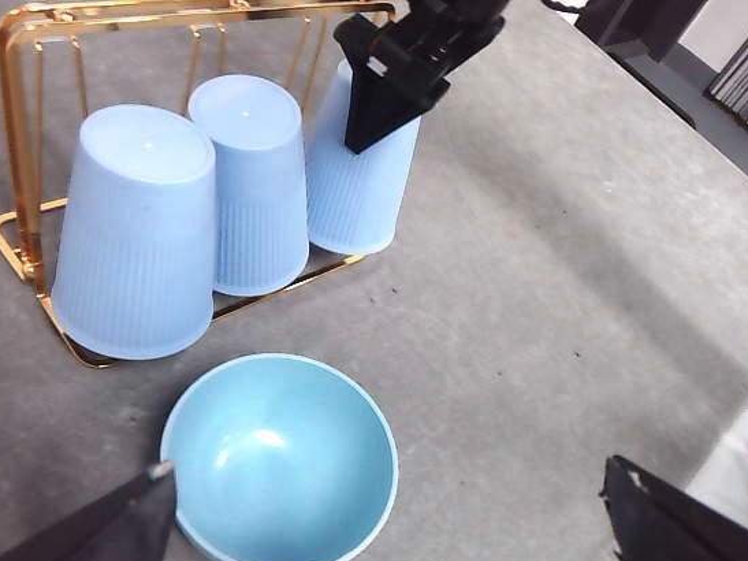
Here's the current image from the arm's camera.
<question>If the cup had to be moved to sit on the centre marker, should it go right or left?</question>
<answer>right</answer>
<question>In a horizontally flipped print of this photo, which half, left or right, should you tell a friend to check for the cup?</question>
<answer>right</answer>
